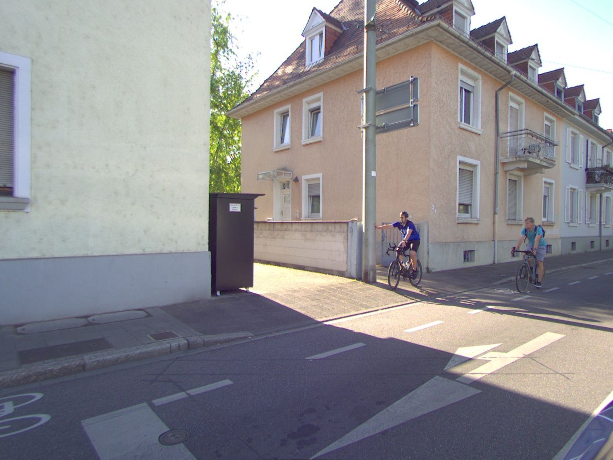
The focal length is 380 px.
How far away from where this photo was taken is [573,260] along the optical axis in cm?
1644

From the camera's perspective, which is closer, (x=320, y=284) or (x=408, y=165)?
(x=320, y=284)

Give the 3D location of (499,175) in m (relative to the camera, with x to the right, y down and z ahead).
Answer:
(7.61, -2.06, 15.03)

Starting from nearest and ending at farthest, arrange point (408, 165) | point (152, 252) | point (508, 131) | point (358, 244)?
point (152, 252), point (358, 244), point (408, 165), point (508, 131)

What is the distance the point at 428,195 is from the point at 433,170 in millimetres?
801

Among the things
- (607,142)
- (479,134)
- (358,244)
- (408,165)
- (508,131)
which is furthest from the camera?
(607,142)

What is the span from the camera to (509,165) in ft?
51.3

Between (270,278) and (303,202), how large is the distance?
7.72 metres

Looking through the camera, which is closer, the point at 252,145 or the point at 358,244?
the point at 358,244

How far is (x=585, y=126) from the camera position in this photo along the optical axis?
22715 millimetres

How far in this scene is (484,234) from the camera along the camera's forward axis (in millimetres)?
14547

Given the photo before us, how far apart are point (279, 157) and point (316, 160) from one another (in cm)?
267

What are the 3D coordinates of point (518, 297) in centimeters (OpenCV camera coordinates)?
(466, 143, 844)

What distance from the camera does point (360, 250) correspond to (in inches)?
391

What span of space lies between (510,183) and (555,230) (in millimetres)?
6004

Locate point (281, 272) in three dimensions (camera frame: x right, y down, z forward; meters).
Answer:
(-0.69, 1.12, 10.54)

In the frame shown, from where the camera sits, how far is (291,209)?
57.9 ft

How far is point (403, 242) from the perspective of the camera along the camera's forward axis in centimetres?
932

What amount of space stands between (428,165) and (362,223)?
12.4ft

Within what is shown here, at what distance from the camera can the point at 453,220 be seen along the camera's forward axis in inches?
513

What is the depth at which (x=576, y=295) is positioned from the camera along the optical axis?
8.71 m

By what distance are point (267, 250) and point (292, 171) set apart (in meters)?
5.46

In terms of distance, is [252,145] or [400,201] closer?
[400,201]
